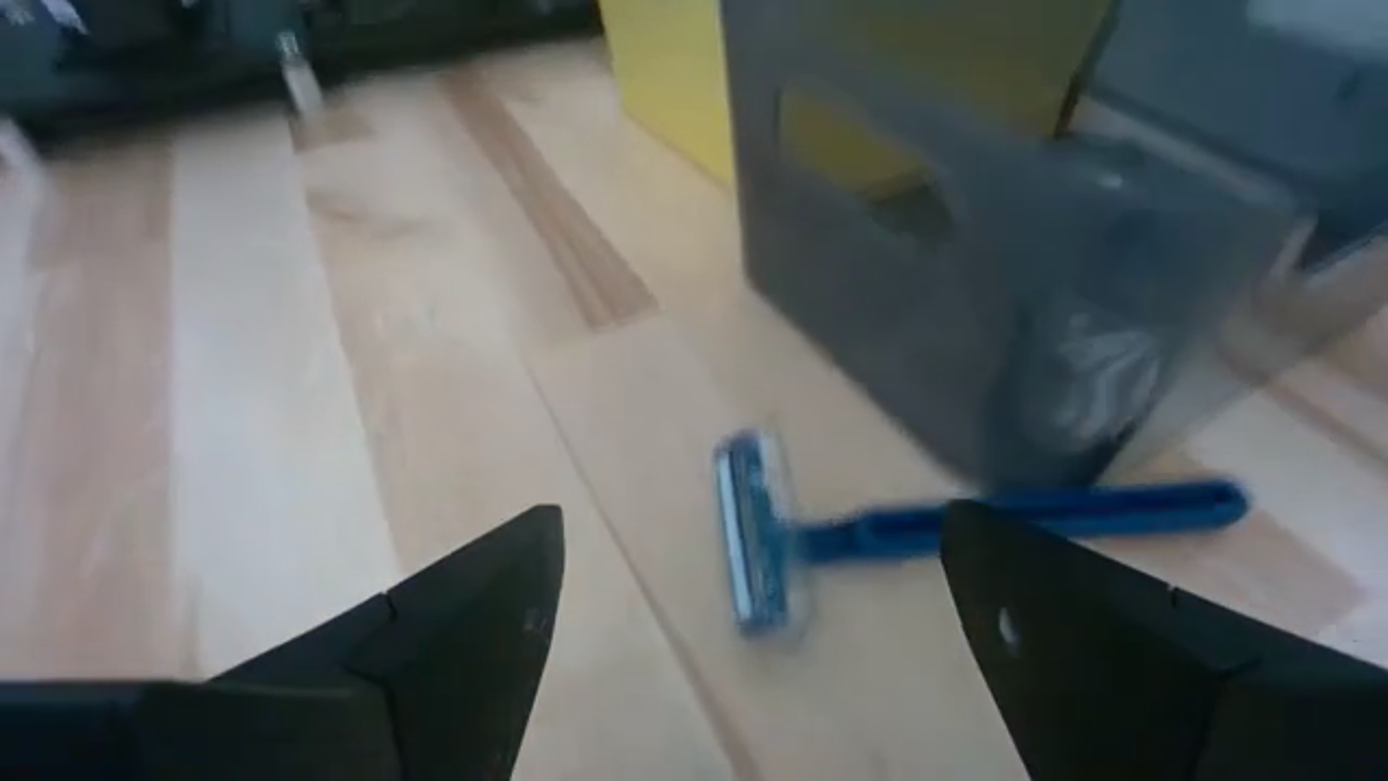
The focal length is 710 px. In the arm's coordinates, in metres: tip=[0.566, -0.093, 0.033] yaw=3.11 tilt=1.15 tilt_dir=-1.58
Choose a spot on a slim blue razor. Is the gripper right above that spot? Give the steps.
Slim blue razor: at (883, 532)
Where the gripper would land: (758, 643)
Gap right in the picture ~ 0.028 m
Gap up in the picture ~ 0.024 m
Picture right, in the arm's axes = (cos(yaw), sin(yaw)) = (cos(3.11), sin(3.11)) = (-1.000, 0.032)
Picture up, in the arm's axes = (-sin(yaw), cos(yaw)) = (-0.032, -1.000)
Move = gap right * picture right + gap up * picture up = 0.028 * (-1.000, 0.032) + 0.024 * (-0.032, -1.000) = (-0.029, -0.023) m
New position = tip + move = (0.566, -0.093) + (-0.029, -0.023) = (0.537, -0.116) m
Length of the move = sqrt((-0.029)**2 + (-0.023)**2) = 0.037 m
Lined up (within 0.02 m)? 0.037 >= 0.02, so no
